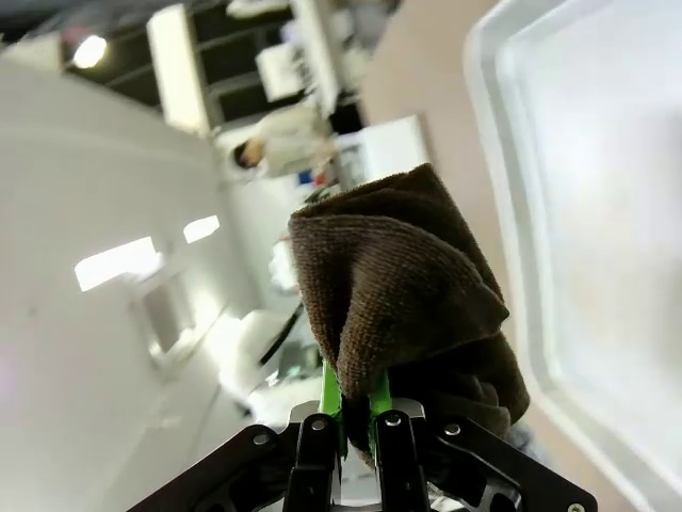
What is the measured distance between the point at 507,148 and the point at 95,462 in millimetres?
2374

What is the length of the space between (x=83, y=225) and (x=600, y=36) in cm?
271.0

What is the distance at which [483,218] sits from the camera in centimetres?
46.0

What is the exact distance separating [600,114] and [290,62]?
4690 mm

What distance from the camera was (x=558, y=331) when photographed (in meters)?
0.328

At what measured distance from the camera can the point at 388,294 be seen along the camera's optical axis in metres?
0.117

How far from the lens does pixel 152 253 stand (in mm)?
3052

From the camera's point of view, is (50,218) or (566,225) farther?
(50,218)

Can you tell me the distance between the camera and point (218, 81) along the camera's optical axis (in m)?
5.196

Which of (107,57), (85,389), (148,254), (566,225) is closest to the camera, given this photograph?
(566,225)

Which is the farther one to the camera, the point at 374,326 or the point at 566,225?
the point at 566,225

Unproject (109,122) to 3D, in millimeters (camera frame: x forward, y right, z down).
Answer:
(2650, -1903, -1160)

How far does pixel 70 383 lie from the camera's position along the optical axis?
5.566 feet

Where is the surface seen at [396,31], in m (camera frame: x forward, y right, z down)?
(0.534, 0.089, -0.366)

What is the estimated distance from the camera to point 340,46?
5.406 ft

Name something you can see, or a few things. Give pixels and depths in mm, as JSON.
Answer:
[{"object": "cloth", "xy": [404, 287], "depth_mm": 117}]

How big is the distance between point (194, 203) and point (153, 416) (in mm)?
2637

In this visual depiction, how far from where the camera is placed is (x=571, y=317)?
0.302 m
